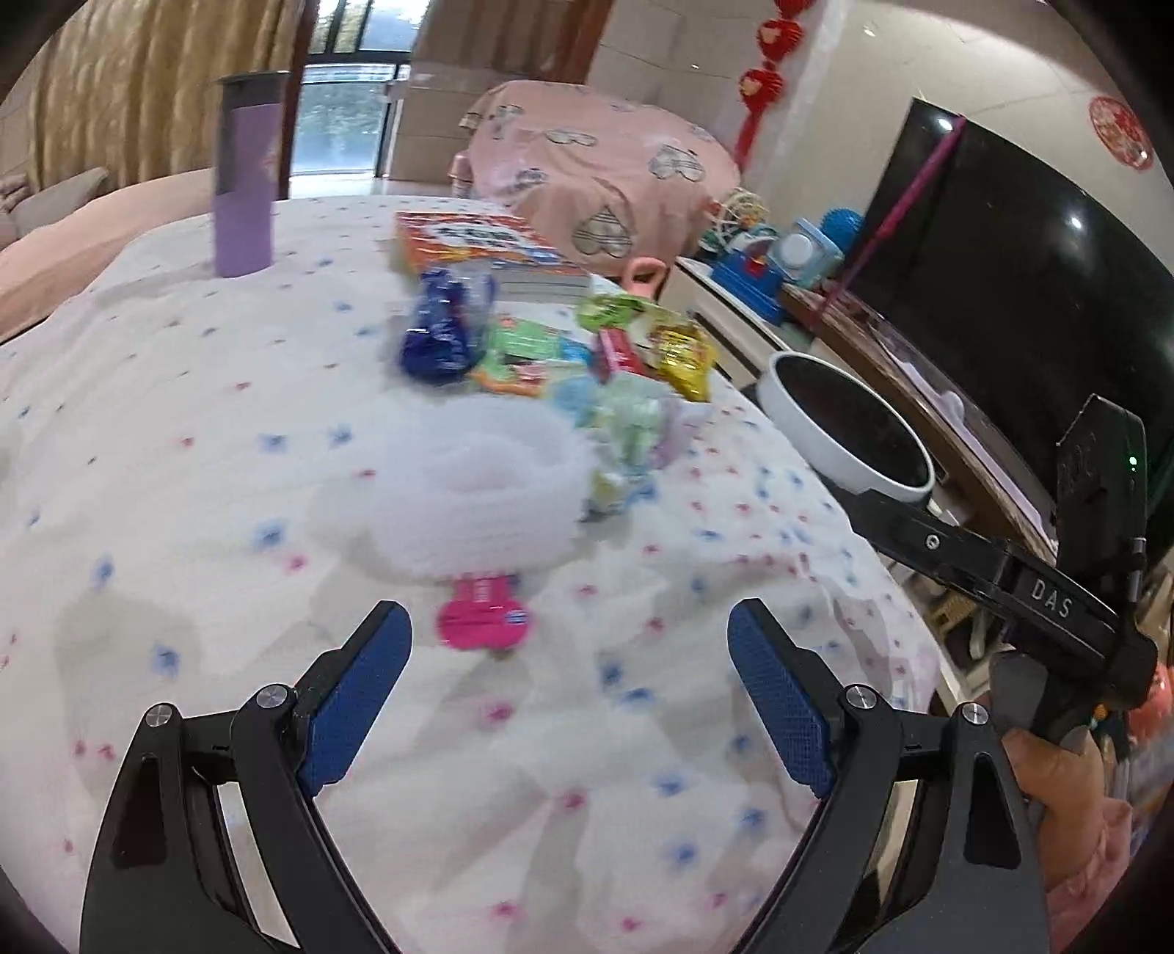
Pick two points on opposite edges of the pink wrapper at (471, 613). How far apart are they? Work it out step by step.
True size ≈ 3.6 cm
Endpoints: (437, 613), (527, 613)
Size in pixels = 527 - 437 = 90 px
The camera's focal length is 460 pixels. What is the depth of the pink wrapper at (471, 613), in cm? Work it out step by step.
Depth = focal length × true size / size in pixels = 460 × 3.6 / 90 = 18.4 cm
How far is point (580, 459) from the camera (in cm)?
16.1
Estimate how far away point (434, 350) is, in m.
0.252
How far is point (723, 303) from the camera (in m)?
1.251
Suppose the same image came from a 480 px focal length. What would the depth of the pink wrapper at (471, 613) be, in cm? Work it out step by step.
Depth = focal length × true size / size in pixels = 480 × 3.6 / 90 = 19.2 cm
